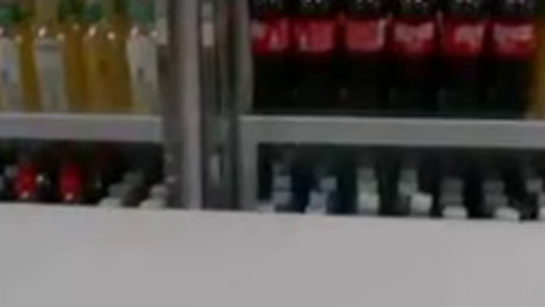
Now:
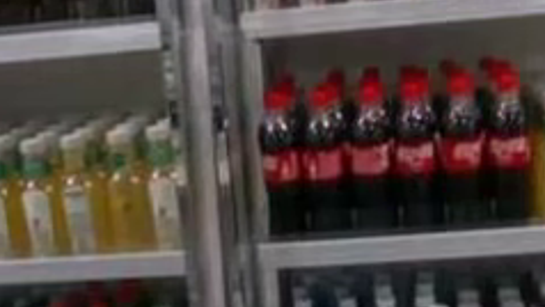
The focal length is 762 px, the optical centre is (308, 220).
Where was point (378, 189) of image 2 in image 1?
[371, 67]
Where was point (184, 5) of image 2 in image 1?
out of view
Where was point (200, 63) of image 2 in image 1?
out of view
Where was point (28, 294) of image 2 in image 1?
out of view
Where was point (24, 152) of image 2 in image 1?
out of view
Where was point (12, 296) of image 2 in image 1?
out of view
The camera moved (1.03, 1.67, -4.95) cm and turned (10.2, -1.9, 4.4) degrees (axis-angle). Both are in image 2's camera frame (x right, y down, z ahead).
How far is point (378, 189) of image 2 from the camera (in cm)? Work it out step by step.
Same point in image 1: (371, 67)
Lens distortion: small
Without the rotation = (371, 67) rotated by (-10.2, 1.9, -4.4) degrees = (388, 199)
Shift in x = 388 - 378 = 10 px
Pixels from centre = 388 - 308 = 80 px
Depth = (focal length * move right - pixels from centre * move ahead) / shift = (762 * 1.03 - 80 * (-4.95)) / 10 = (784.86 - (-396)) / 10 = 1180.86 / 10 = 118.1 cm
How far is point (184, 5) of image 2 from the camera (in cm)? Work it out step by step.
Same point in image 1: out of view, so can't triangulate
Estimated depth ~ 103.0 cm
